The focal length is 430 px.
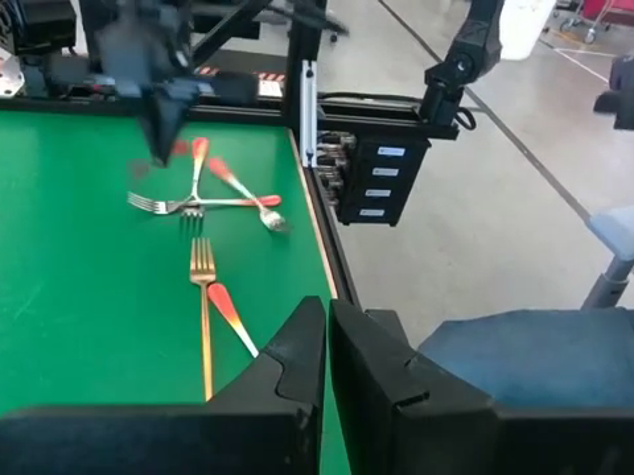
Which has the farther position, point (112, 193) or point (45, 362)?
point (112, 193)

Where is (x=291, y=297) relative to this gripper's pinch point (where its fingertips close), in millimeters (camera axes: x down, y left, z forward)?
(37, 28, 295)

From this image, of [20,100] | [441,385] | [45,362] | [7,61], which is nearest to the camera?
[441,385]

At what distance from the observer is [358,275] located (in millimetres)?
1619

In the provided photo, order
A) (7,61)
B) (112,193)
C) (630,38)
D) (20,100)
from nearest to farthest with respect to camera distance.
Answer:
1. (112,193)
2. (20,100)
3. (7,61)
4. (630,38)

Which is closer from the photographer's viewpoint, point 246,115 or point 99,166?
point 99,166

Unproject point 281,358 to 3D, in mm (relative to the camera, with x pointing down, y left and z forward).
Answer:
(20, 6, 72)

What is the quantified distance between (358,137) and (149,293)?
43.4cm

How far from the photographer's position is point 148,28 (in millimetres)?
335

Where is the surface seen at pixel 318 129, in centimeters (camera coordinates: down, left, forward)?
(-17.0, -0.2, 67.9)

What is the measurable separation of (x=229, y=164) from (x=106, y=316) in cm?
26.8

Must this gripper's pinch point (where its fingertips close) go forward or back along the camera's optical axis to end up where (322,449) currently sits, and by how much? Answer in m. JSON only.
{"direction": "forward", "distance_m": 0.197}

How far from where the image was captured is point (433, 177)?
2.240 meters

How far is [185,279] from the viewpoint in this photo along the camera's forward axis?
0.397 meters

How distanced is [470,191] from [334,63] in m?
1.523

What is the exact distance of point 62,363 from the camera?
0.313 metres

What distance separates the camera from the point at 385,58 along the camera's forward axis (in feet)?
11.060

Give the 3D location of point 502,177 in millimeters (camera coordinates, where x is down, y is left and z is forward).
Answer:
(-324, -995, 2377)

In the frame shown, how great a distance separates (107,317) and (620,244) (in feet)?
2.260

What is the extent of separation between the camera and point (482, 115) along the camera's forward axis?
2963 mm

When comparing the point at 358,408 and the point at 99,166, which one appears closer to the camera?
the point at 358,408

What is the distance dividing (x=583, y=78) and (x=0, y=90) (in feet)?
14.968

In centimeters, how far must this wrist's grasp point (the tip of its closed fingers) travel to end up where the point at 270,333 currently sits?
27.2

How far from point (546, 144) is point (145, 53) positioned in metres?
2.940

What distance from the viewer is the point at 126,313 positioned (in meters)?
0.357

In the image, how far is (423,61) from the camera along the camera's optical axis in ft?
11.458

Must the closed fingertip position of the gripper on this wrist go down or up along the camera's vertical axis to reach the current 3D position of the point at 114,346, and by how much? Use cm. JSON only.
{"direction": "down", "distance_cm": 6.8}
